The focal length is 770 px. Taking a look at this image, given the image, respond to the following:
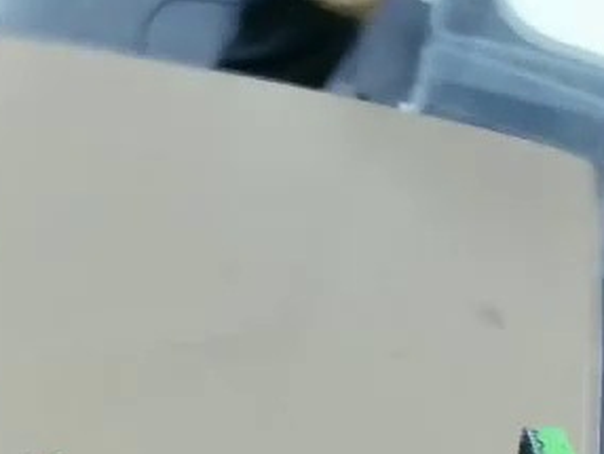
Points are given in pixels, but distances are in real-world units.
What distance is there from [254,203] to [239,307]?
72mm

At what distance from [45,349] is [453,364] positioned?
0.774 feet

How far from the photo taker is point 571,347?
0.455m

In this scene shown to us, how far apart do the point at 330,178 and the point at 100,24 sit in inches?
56.48

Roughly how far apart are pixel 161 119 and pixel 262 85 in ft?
0.251

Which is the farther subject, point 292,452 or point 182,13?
point 182,13

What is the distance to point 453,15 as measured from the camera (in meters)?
1.917

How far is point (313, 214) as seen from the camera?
0.482 metres

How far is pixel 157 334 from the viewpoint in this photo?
42.7cm

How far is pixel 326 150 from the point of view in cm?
51.0

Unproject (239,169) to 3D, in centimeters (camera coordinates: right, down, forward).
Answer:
(-4.0, -3.7, 49.3)

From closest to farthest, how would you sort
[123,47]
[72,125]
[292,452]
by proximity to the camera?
[292,452], [72,125], [123,47]

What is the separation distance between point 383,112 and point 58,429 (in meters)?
0.303

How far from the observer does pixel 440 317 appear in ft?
1.494

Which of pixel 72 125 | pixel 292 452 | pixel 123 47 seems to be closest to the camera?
pixel 292 452

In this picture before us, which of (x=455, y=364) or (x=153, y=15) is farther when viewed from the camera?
(x=153, y=15)

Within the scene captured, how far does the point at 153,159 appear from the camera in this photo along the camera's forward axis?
488 mm

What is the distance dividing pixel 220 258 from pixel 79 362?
0.344 ft

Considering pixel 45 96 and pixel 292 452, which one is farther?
pixel 45 96

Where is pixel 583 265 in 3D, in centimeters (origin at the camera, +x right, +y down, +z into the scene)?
(18.8, 2.4, 48.9)

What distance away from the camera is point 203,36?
1.783 m

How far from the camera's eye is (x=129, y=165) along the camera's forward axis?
0.483 metres

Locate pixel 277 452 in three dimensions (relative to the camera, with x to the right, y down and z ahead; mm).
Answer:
(-13, 121, 400)
